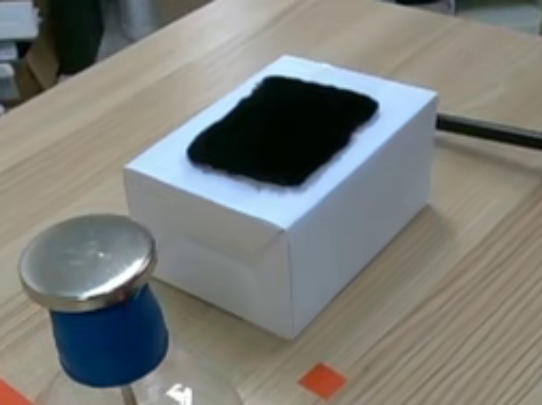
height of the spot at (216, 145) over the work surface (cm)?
about 8.5 cm

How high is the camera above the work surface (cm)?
about 32.1 cm

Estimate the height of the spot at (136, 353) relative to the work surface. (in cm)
about 12.0 cm

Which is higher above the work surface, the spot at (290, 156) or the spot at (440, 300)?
the spot at (290, 156)

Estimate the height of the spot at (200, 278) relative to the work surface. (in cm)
about 1.7 cm

